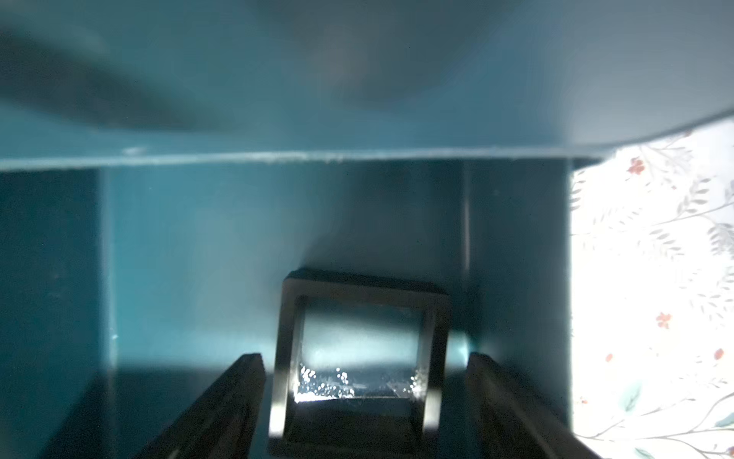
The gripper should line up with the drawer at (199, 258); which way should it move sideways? left
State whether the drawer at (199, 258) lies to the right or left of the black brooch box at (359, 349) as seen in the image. left
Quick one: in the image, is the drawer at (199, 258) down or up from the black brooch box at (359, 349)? up
